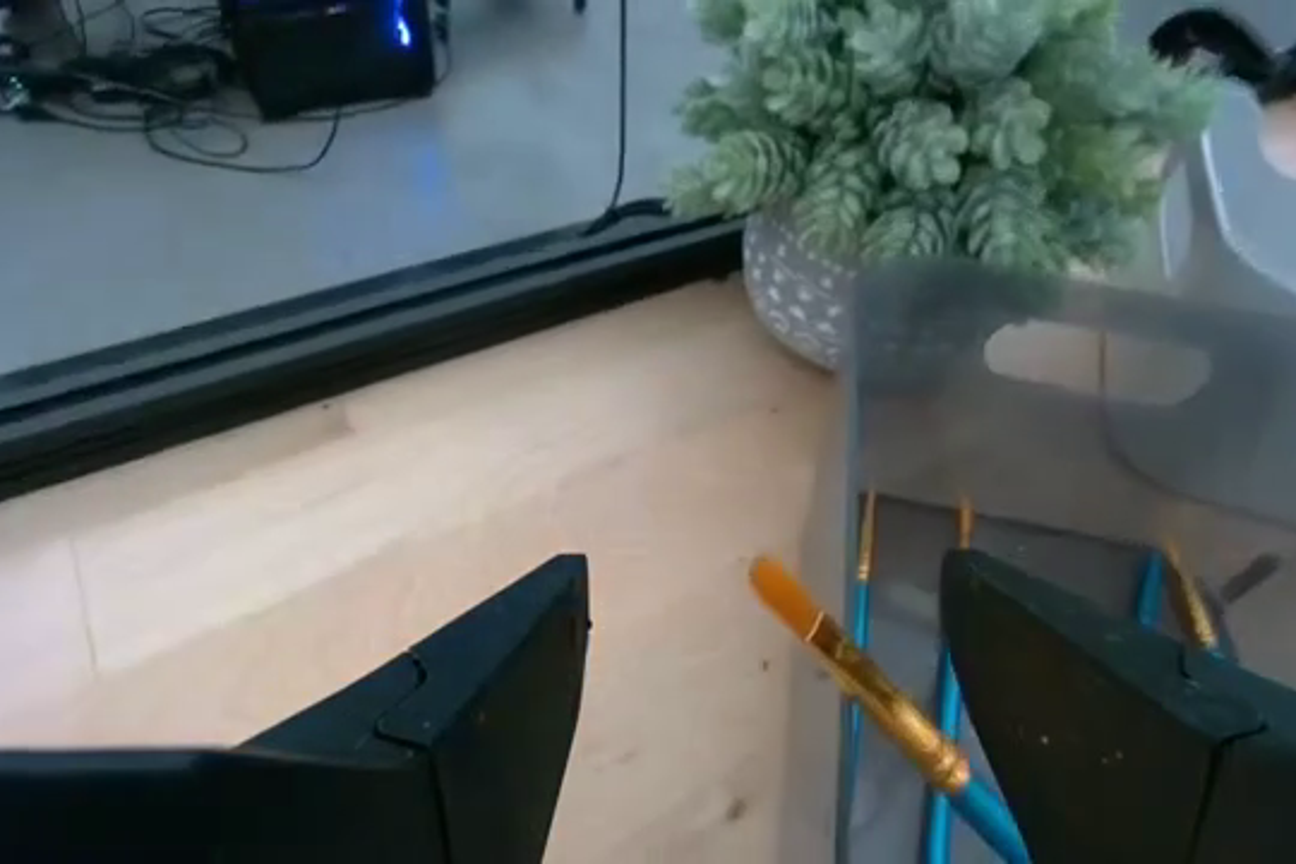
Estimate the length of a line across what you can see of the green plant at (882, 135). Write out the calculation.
True size ≈ 13.7 cm
Endpoints: (694, 135), (1189, 135)
Size in the image = 1189 - 694 = 495 px
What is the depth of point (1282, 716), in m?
0.06
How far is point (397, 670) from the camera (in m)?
0.07
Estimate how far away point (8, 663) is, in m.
0.18
